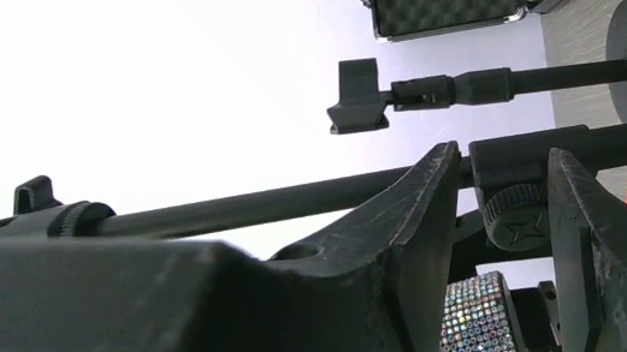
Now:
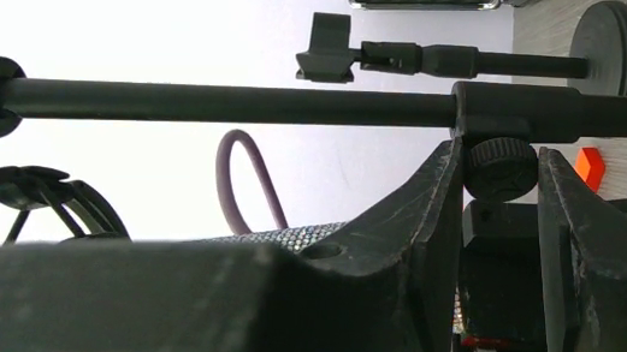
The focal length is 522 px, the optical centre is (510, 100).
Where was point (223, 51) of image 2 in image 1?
[263, 107]
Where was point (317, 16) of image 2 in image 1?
[342, 64]
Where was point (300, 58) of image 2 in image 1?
[331, 112]
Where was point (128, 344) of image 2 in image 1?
on the gripper
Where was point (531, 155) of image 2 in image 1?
moved
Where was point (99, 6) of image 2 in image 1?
[142, 84]
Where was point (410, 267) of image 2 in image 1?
on the gripper
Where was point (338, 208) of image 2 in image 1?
hidden
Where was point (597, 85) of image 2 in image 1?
out of view
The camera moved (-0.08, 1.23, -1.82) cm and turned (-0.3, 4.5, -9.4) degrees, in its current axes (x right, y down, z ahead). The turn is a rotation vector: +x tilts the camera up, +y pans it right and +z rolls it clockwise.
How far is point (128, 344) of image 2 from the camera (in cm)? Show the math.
Match in image 1: it moves with the camera, so can't triangulate
Estimated depth ≈ 3.0 cm
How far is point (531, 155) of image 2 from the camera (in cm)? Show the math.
Match in image 1: it moved, so can't triangulate
Estimated depth ≈ 14.6 cm
